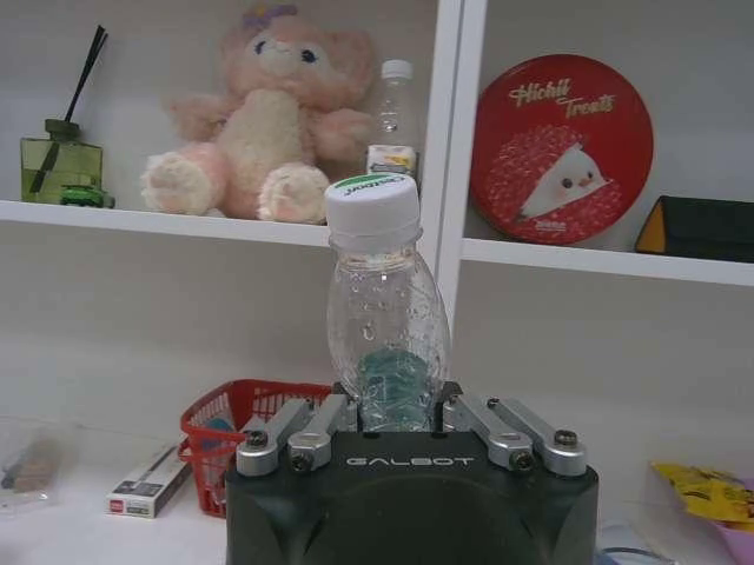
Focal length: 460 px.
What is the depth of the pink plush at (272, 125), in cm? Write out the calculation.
Real size ≈ 21.4 cm
Edges: (192, 96), (359, 158)
Apparent size = √((359 - 192)² + (158 - 96)²) = 178 px
Depth = focal length × real size / apparent size = 460 × 21.4 / 178 = 55.3 cm
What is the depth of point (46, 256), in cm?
70.0
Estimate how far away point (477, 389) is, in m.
0.651
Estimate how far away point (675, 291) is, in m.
0.608
